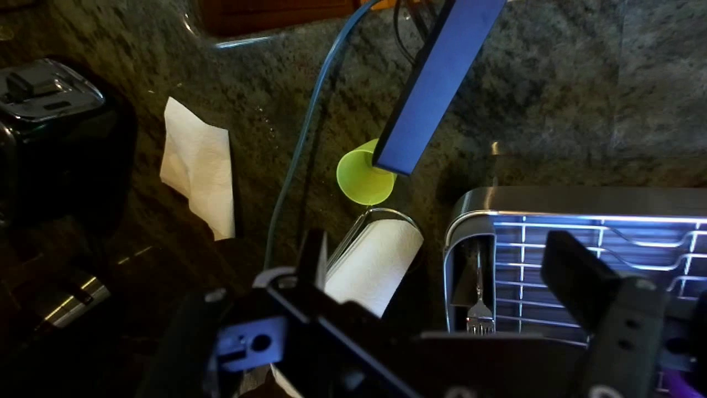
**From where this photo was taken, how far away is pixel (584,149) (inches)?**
19 in.

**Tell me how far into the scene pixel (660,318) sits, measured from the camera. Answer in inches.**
4 in.

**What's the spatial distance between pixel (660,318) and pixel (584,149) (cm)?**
46 cm.

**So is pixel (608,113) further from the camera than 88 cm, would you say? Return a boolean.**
False

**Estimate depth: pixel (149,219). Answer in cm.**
83 cm.

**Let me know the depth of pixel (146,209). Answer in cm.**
82 cm.

